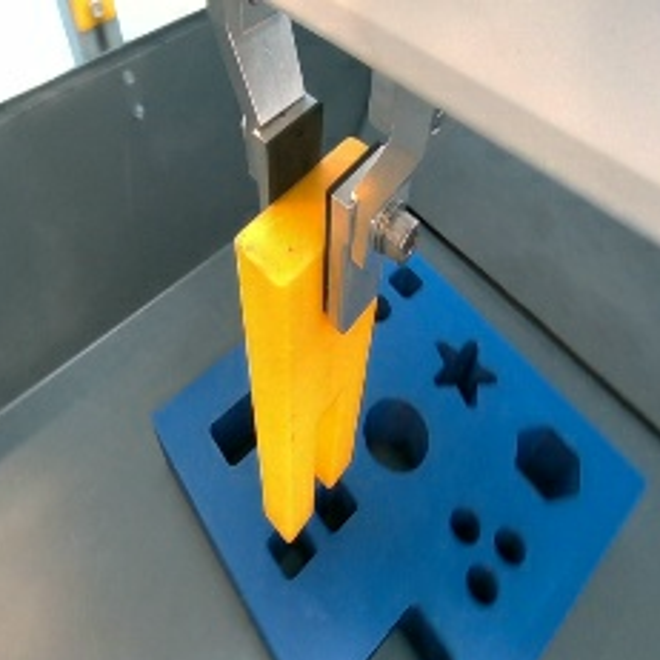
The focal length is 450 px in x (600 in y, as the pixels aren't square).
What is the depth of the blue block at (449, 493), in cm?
28.0
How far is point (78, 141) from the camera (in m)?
0.33
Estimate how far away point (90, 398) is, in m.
0.36
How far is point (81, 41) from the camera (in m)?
0.35
